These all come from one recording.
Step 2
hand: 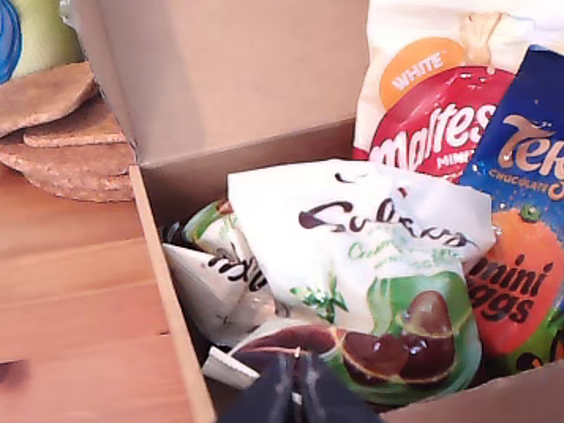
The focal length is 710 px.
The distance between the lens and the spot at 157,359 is 34.1 centimetres.
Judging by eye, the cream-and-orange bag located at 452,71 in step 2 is 36.4 centimetres from the camera.
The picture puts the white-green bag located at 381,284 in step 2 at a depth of 26.7 centimetres.
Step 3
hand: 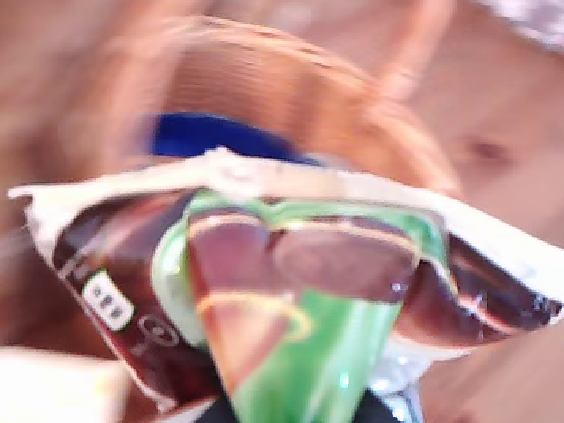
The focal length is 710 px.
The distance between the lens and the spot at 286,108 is 42.4 centimetres.
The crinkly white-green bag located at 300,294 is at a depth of 12.5 centimetres.
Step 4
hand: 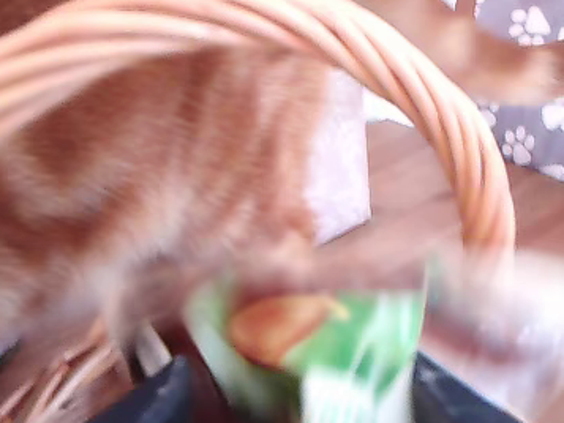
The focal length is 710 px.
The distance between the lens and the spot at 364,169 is 53.1 centimetres.
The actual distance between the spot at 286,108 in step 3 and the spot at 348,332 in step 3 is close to 31.3 centimetres.
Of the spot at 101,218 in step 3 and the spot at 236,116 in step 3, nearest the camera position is the spot at 101,218 in step 3.
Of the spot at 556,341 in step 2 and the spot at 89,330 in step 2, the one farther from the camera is the spot at 89,330 in step 2.
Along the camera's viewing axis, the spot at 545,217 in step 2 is 29.9 centimetres out.
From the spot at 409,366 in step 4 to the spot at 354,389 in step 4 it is 1.3 centimetres.
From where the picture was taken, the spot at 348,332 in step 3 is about 12.2 centimetres away.
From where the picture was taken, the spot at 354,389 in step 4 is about 12.1 centimetres away.
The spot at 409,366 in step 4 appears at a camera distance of 12.7 centimetres.
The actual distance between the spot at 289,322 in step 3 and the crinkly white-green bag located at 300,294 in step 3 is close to 0.6 centimetres.
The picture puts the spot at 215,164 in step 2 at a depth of 40.8 centimetres.
